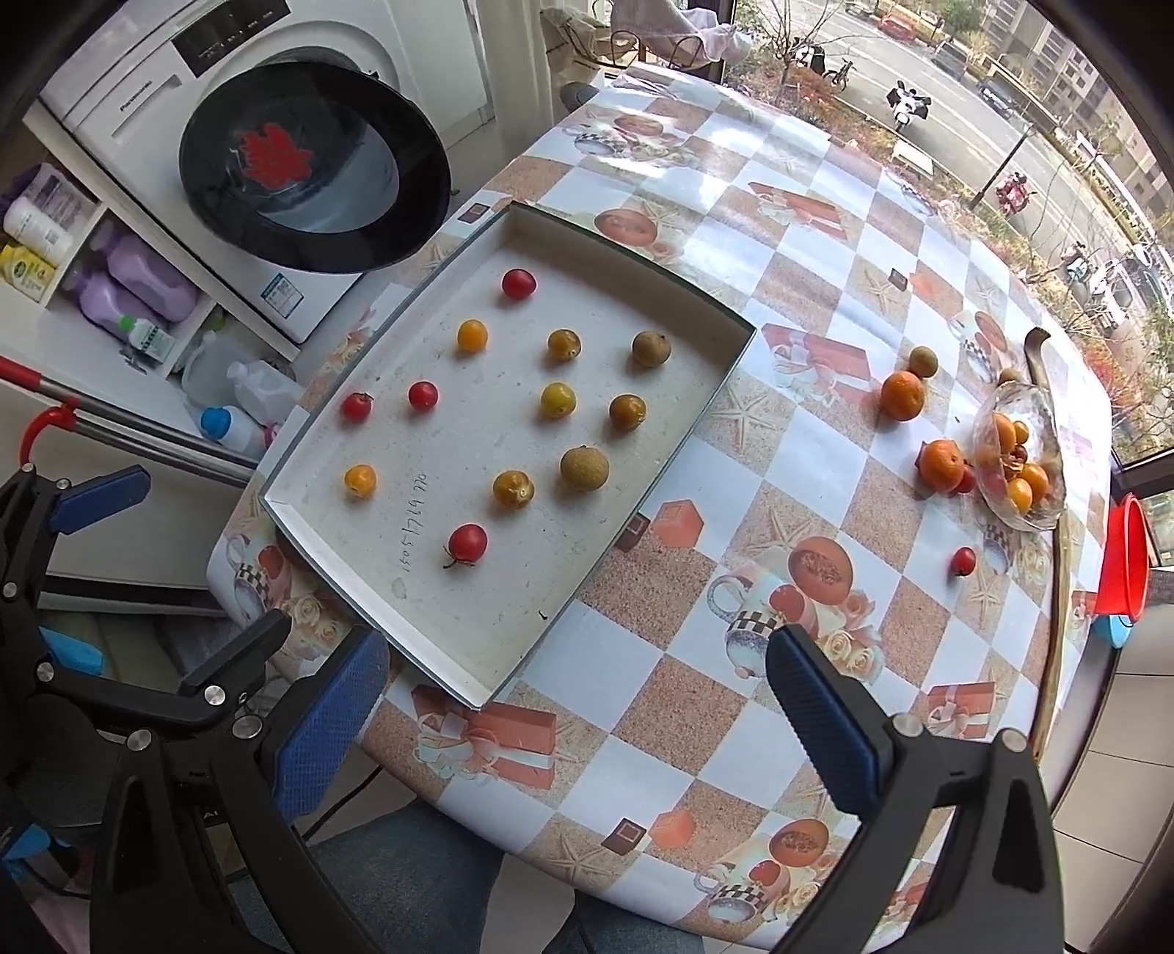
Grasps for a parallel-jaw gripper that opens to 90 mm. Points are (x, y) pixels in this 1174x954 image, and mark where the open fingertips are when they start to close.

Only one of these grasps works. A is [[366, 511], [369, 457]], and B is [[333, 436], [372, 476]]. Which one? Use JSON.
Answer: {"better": "A", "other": "finger_hits_object"}

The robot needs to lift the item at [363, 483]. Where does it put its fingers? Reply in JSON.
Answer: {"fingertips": [[355, 511], [380, 455]]}

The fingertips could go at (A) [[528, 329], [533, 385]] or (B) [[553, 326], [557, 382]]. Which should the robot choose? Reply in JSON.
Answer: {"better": "B", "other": "misses"}

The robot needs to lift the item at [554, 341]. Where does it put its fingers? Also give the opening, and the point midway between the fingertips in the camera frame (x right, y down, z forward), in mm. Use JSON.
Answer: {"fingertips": [[534, 353], [595, 352]], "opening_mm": 41, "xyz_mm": [-7, -100, 292]}

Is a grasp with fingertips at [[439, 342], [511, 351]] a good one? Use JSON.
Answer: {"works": true}

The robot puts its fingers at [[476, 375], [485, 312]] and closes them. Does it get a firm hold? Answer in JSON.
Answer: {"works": true}

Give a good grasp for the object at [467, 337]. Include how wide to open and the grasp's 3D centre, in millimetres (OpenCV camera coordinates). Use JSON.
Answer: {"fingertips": [[448, 356], [503, 329]], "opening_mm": 43, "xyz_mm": [-70, -111, 296]}

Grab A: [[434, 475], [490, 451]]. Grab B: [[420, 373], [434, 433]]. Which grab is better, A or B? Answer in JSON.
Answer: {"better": "B", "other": "misses"}

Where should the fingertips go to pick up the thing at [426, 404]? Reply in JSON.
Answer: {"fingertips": [[406, 422], [451, 382]]}

